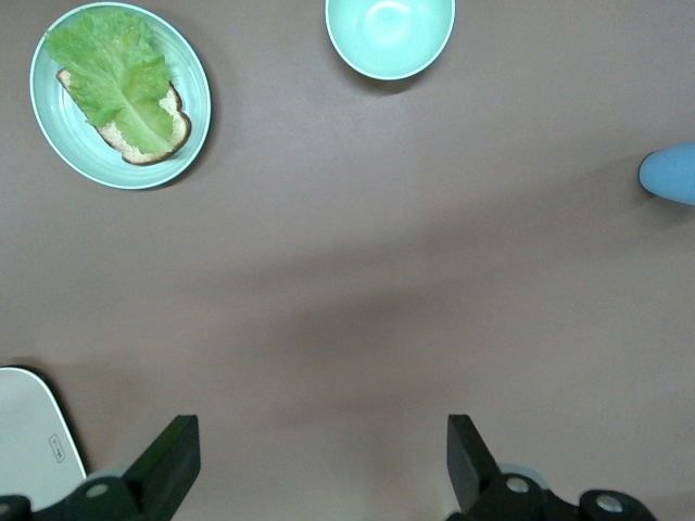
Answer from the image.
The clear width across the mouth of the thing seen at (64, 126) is 19.1 cm.
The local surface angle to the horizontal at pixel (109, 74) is 3°.
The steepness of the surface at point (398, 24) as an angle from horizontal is 5°.
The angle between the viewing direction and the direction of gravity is 12°.
